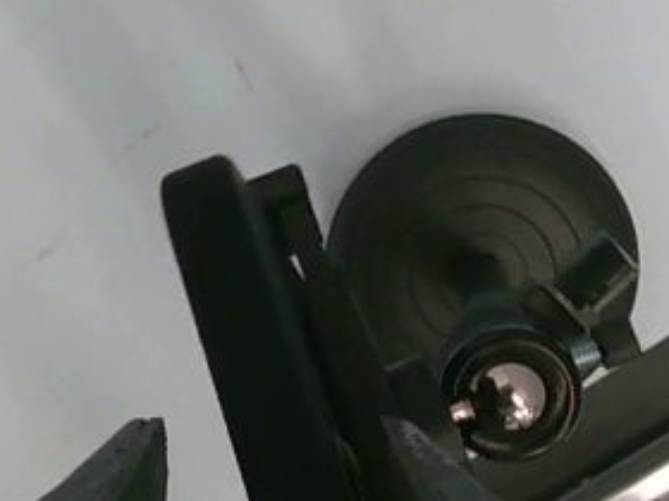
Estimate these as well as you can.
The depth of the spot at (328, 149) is 0.355 metres.
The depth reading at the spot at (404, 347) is 0.351 metres.
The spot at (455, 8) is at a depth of 0.346 metres.
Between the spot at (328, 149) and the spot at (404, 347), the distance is 0.079 metres.
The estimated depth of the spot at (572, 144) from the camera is 0.345 metres.
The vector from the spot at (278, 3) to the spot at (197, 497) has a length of 0.197 metres.
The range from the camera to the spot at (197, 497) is 0.377 metres.
